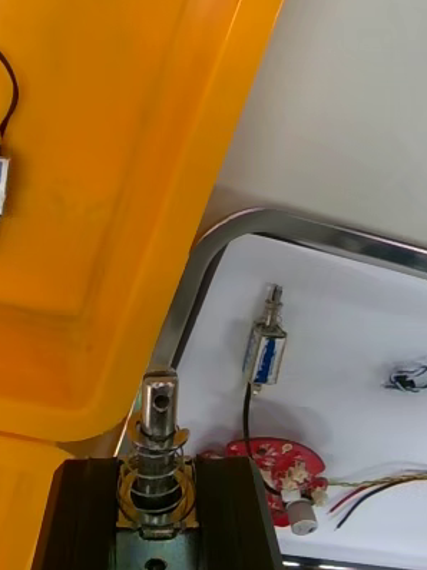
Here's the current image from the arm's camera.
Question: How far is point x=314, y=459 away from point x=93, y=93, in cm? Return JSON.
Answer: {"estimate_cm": 24.2}

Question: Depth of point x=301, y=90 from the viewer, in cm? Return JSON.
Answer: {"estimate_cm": 26.4}

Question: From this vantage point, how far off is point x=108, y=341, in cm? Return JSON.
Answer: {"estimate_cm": 23.0}

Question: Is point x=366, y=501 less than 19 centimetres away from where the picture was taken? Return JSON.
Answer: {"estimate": false}

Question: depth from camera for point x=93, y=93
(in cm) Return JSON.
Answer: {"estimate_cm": 23.9}

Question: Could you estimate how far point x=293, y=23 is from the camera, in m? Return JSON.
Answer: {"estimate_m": 0.249}

